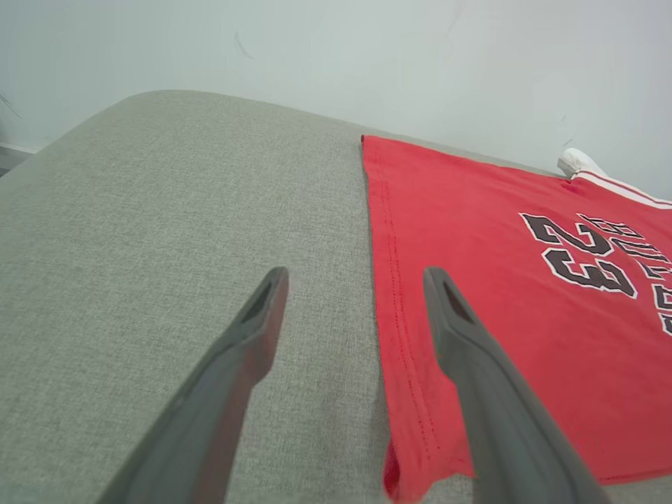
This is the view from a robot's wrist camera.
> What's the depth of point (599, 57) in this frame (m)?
It's 0.467 meters away.
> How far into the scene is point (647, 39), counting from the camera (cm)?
Somewhere near 44.3 centimeters.
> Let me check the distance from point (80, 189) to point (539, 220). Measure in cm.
Around 36.4 centimeters, point to point.
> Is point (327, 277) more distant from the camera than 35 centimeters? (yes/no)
No
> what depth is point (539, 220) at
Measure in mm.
I'd estimate 292 millimeters.
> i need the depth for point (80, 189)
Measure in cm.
Maybe 24.4 centimeters.
